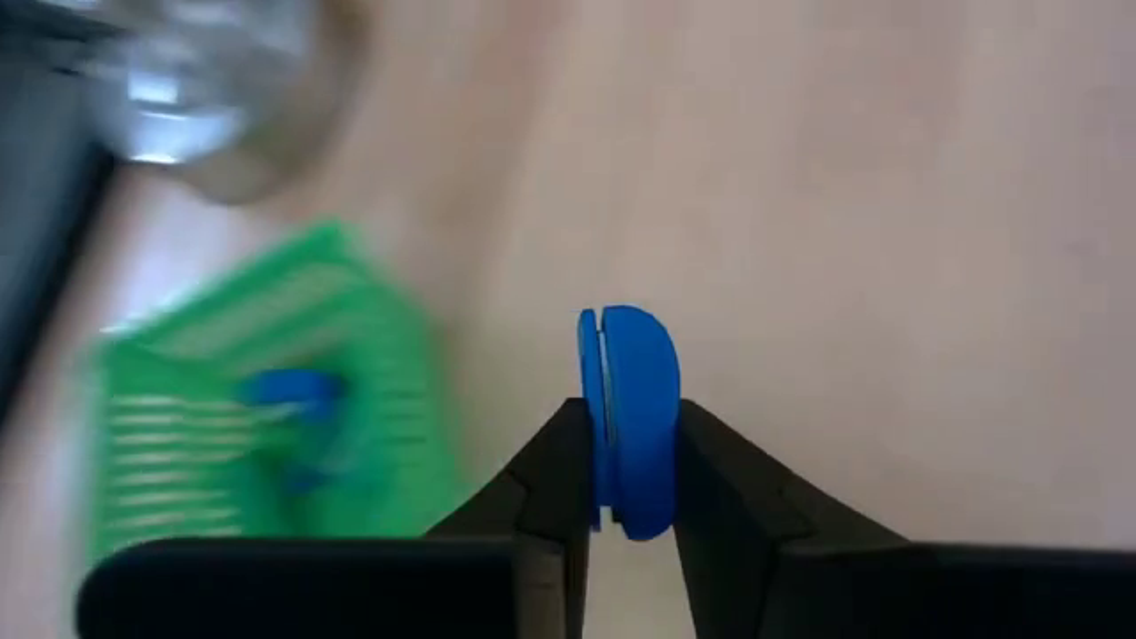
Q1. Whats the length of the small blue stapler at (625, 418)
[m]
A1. 0.039 metres.

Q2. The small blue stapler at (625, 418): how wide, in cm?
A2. 1.4 centimetres.

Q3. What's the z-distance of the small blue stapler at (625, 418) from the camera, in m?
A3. 0.093 metres.

